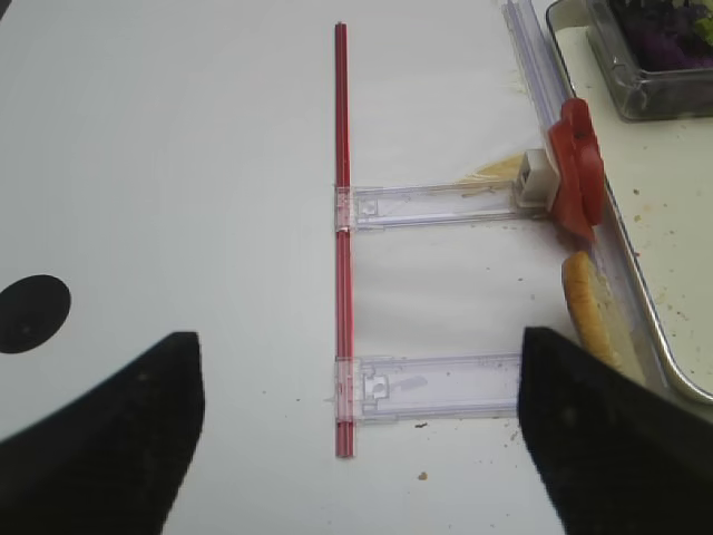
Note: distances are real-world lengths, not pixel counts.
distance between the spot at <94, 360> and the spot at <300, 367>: 5.4 inches
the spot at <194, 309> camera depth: 14.8 inches
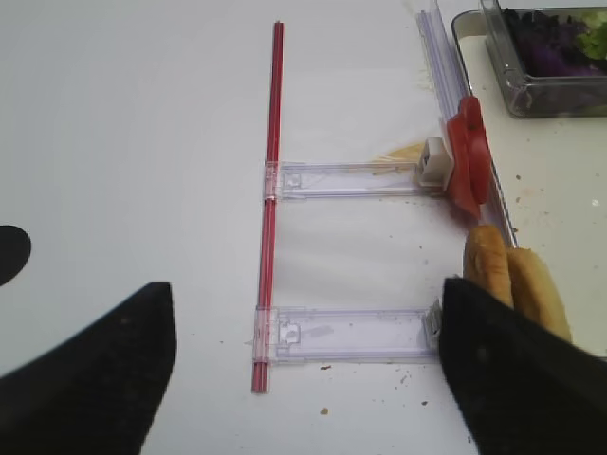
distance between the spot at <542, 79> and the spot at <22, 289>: 18.0 inches
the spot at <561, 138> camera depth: 16.6 inches
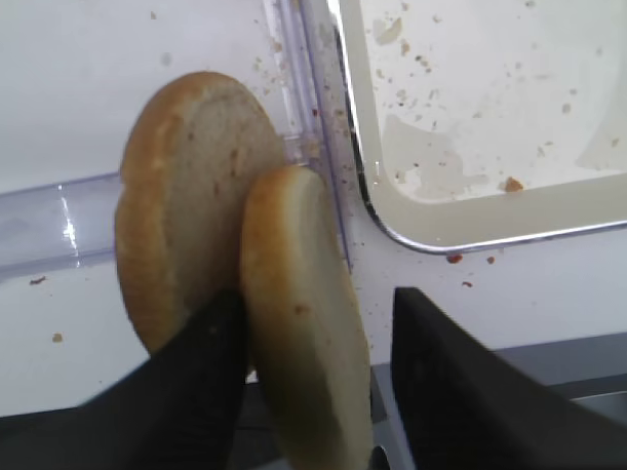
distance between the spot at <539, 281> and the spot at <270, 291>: 5.7 inches
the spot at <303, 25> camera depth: 6.8 inches
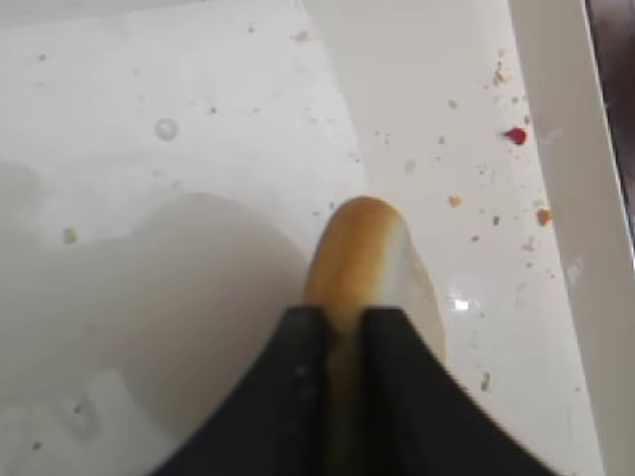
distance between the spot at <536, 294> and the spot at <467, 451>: 7.2 inches
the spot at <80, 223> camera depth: 7.8 inches
